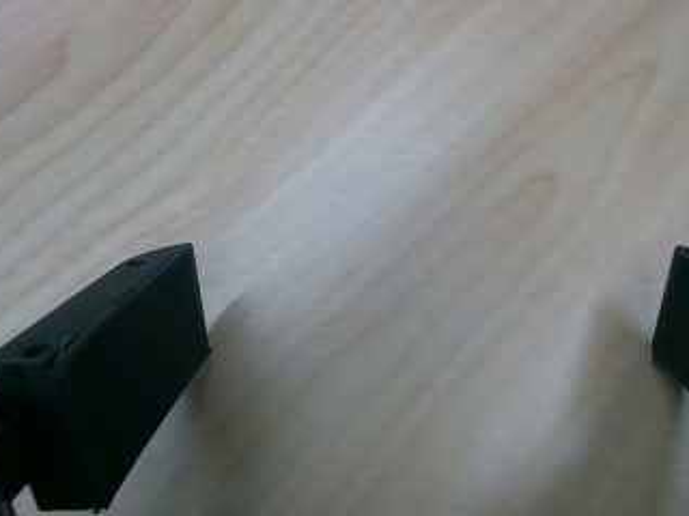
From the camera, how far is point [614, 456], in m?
0.083
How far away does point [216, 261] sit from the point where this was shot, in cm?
10.8
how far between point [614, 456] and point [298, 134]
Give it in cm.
10.1
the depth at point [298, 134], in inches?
4.8
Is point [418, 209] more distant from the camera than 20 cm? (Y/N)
N
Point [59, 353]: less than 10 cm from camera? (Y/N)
Y
